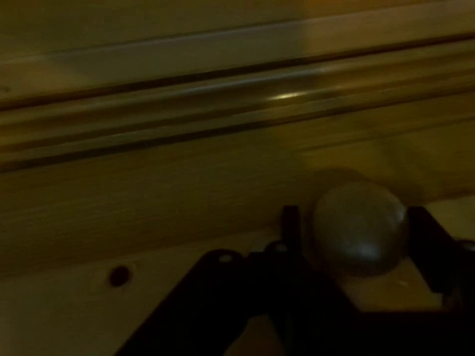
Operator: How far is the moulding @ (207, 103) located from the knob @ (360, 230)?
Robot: ~11.1 cm
